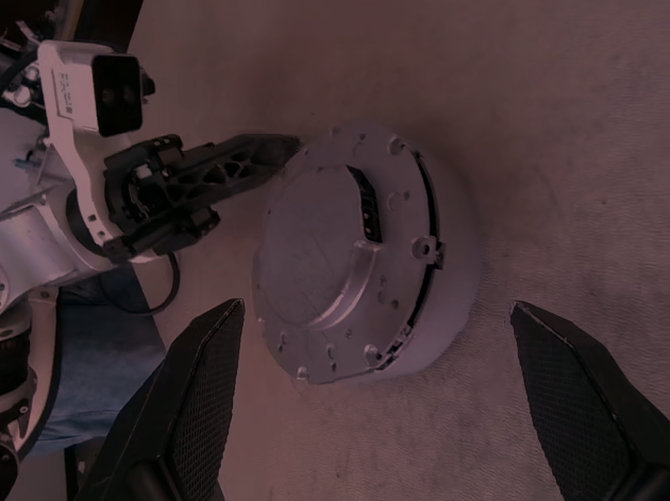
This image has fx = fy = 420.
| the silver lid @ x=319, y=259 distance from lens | 14.6 cm |
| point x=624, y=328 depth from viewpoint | 10.9 cm |
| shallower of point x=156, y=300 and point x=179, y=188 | point x=179, y=188 |
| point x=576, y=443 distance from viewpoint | 7.5 cm |
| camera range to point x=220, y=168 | 19.8 cm |
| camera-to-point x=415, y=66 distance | 17.6 cm |
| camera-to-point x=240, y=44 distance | 30.7 cm |
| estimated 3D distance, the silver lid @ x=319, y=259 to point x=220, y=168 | 8.3 cm |
